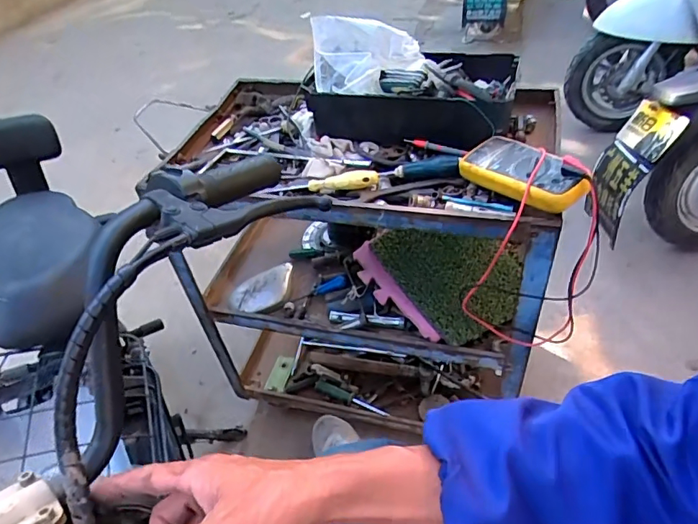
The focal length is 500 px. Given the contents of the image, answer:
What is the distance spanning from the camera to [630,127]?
1339 millimetres

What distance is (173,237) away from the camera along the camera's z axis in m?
0.374

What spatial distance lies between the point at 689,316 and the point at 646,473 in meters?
1.232

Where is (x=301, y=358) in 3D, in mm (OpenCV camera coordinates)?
(-120, 241, 1257)

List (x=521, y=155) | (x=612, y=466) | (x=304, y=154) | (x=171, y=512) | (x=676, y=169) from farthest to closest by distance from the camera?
1. (x=676, y=169)
2. (x=304, y=154)
3. (x=521, y=155)
4. (x=171, y=512)
5. (x=612, y=466)

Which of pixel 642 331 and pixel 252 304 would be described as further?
pixel 642 331

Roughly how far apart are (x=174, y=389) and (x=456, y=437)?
1.080 meters

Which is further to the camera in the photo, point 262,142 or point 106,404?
point 262,142

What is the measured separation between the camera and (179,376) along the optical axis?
1.302 metres

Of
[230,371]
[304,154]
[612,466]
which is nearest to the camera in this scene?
[612,466]

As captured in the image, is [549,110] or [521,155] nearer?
[521,155]

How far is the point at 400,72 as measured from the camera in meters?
0.804

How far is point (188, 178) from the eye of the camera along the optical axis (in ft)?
1.382

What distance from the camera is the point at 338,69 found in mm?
840

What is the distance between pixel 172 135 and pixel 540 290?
0.749 metres

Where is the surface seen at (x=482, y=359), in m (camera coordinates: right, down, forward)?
(0.229, 0.167, 0.857)

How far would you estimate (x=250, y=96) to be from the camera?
98.6 centimetres

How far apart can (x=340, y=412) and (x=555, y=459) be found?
0.833m

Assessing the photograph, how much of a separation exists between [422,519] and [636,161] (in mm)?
1266

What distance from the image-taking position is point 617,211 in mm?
1342

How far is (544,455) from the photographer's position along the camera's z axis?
34.1 centimetres

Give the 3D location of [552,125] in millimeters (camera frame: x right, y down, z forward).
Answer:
(353, -237, 868)

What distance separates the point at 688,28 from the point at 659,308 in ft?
3.489
